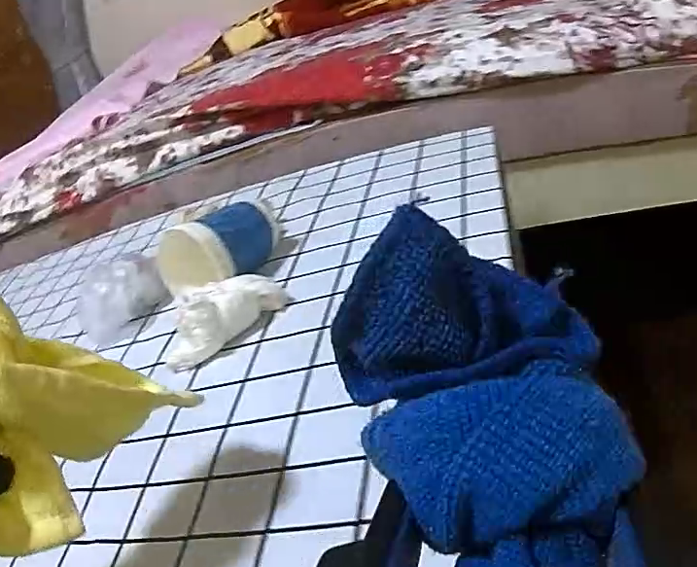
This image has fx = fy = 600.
1. Is it the case that point (398, 28) is closer to the camera than point (415, 343)? Yes or no?
No
2. Is it the case that point (183, 518) is closer to the camera than the blue cloth near (495, 439)? Yes or no?
No
3. Is it the case that point (171, 441) is closer to the camera than point (340, 25)? Yes or no?
Yes
4. Is it the case that point (576, 377) is closer to the camera than point (687, 472)? Yes or no?
Yes
5. What's the distance between the blue cloth near (495, 439) and point (398, 28)? [millimeters] Tell me briefly.
Between the blue cloth near (495, 439) and point (398, 28), the distance is 968 mm.
